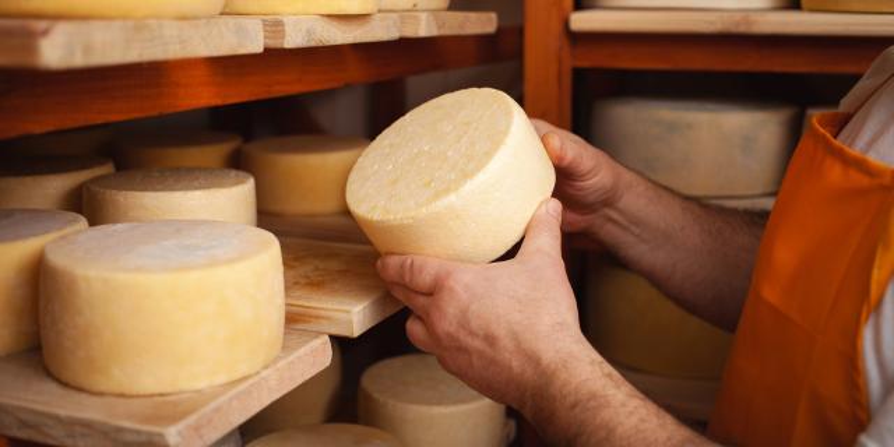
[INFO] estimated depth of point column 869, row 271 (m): 1.24
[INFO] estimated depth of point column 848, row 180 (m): 1.32
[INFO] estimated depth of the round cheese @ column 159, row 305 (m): 1.13
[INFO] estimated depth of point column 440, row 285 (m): 1.31
